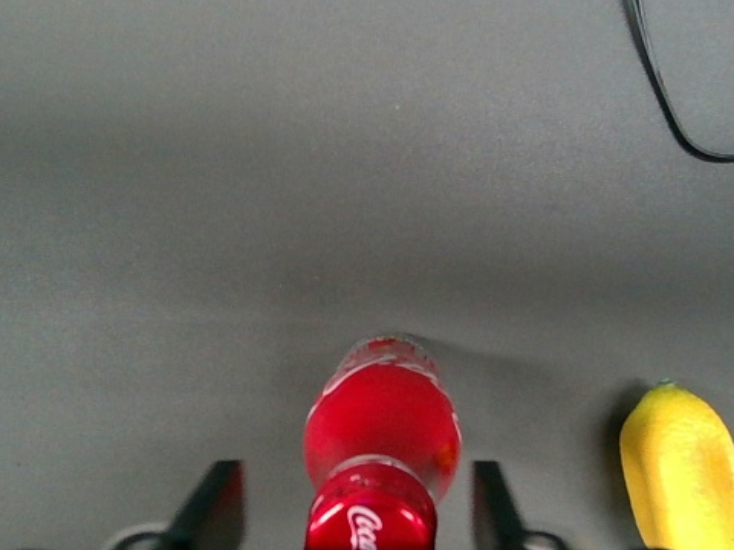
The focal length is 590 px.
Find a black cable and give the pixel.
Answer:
(653, 72)

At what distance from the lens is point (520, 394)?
0.971ft

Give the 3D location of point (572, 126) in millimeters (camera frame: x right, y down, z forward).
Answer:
(105, -76, 297)

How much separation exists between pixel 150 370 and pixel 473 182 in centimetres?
19.1

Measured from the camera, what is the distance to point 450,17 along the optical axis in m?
0.301

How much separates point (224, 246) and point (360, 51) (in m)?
0.122

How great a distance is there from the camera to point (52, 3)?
0.309 meters

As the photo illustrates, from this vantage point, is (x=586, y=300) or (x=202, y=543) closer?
(x=202, y=543)

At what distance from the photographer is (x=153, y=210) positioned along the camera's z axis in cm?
30.5

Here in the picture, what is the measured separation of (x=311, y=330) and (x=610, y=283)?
0.506ft

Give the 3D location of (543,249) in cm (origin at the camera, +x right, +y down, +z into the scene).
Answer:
(9.0, -1.3, 29.7)

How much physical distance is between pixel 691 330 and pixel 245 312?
0.228 meters

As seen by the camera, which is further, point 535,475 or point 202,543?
point 535,475

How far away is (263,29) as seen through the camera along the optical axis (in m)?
0.304

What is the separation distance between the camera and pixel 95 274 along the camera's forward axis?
30.6 centimetres

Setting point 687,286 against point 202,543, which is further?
point 687,286

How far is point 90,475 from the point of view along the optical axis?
0.999 ft

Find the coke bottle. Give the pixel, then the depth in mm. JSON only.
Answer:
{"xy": [379, 485], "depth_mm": 119}

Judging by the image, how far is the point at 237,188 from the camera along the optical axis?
304 millimetres
